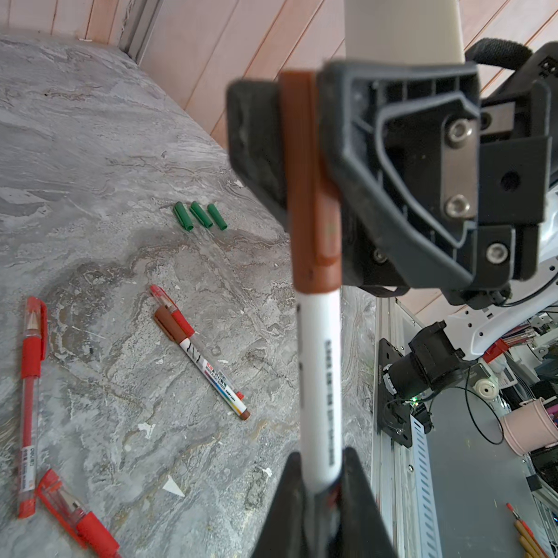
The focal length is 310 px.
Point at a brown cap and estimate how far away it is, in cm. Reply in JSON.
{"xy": [319, 274], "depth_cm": 6.5}
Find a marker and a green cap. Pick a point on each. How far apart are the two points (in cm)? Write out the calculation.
Marker: at (37, 312), depth ≈ 24.7 cm
Green cap: at (210, 208), depth ≈ 47.8 cm
Offset in the image plane ≈ 14.2 cm
Depth offset = 47.8 − 24.7 = 23.1 cm
Straight-line distance = √(offset in the image plane² + depth offset²) = √(14.2² + 23.1²) = 27.1 cm
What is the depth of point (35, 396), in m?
0.219
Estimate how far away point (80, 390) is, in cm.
24.3
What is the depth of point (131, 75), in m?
0.562
